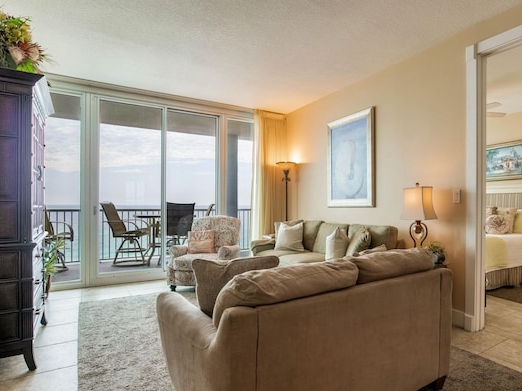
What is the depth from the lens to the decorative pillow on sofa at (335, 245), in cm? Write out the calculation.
Edge pixels: (337, 227), (337, 258)
Actual size across the line of sight: about 35.4 cm
Apparent size = 258 - 227 = 31 px
Focal length: about 330 px
Depth = focal length * actual size / apparent size = 330 * 35.4 / 31 = 376.8 cm
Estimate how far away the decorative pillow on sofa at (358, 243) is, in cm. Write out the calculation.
Edge pixels: (346, 252), (371, 238)
Actual size across the line of sight: about 30.9 cm
Apparent size = sqrt((371 - 346)^2 + (252 - 238)^2) = 29 px
Depth = focal length * actual size / apparent size = 330 * 30.9 / 29 = 351.6 cm
